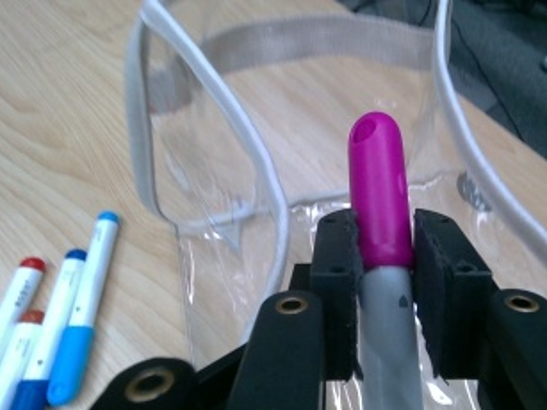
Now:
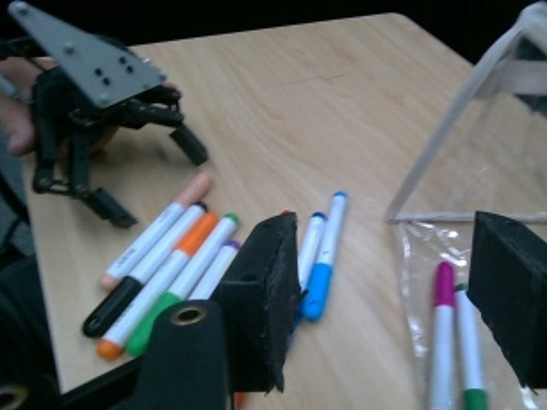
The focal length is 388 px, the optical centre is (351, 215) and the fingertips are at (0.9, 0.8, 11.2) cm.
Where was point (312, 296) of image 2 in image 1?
[57, 377]
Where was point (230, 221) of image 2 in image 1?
out of view
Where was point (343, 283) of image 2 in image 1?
[114, 336]
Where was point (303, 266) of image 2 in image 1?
[49, 336]
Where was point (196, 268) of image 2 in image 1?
out of view
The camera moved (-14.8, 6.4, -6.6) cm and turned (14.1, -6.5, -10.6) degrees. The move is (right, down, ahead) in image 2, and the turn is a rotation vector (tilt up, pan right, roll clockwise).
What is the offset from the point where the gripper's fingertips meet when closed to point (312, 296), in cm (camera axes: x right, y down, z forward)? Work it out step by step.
In image 1: (57, 377)
Lens distortion: small
Corrected for the turn = (57, 377) rotated by (-14.1, 6.5, 10.6) degrees = (57, 424)
Shift in x = 57 - 312 = -255 px
Pixels from centre = 57 - 351 = -294 px
Depth = (focal length * move right - pixels from centre * move ahead) / shift = (388 * (-14.8) - (-294) * (-6.6)) / (-255) = (-5742.4 - 1940.4) / (-255) = -7682.8 / (-255) = 30.1 cm
Right of the camera = (x - centre x) * depth / focal length = (312 - 351) * 30.1 / 388 = -3.0 cm
Down from the camera = (y - centre y) * depth / focal length = (296 - 215) * 30.1 / 388 = 6.3 cm
Offset = (right, down, depth) - fingertips = (-3.0, 6.3, 30.1) - (0.9, 0.8, 11.2) = (-3.9, 5.5, 18.9) cm
If I closed now, would that point be between the fingertips? no
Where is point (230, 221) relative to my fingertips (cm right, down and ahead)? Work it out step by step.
In image 1: out of view, so can't triangulate
Estimated depth: about 33.4 cm
Right of the camera = (x - centre x) * depth / focal length = (230 - 351) * 33.4 / 388 = -10.4 cm
Down from the camera = (y - centre y) * depth / focal length = (221 - 215) * 33.4 / 388 = 0.5 cm
Offset = (right, down, depth) - fingertips = (-10.4, 0.5, 33.4) - (0.9, 0.8, 11.2) = (-11.3, -0.3, 22.2) cm
If I closed now, would that point be between the fingertips? no
